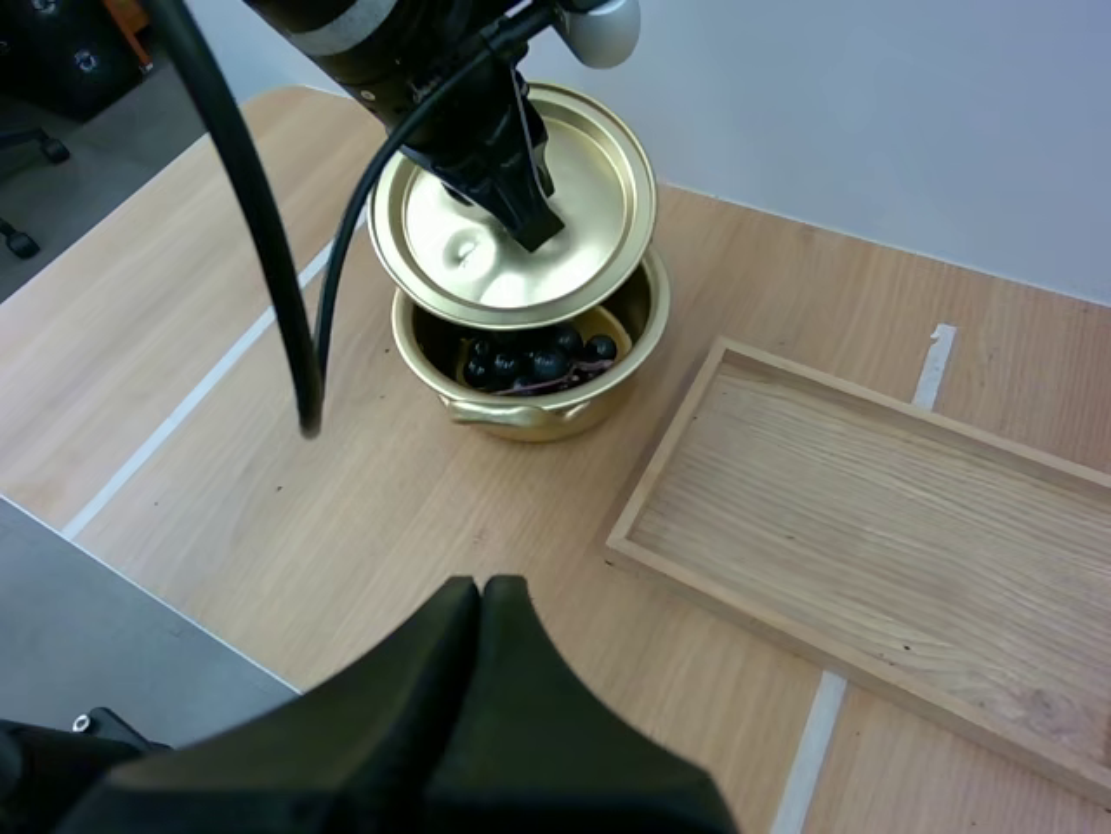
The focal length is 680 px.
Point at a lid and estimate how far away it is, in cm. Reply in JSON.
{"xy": [441, 247], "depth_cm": 37.6}
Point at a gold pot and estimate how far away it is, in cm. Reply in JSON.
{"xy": [426, 339], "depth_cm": 41.1}
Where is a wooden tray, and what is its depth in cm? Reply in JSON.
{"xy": [924, 555], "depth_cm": 36.1}
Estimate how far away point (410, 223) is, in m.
0.379
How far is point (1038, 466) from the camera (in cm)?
36.9
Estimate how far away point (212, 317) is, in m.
0.514
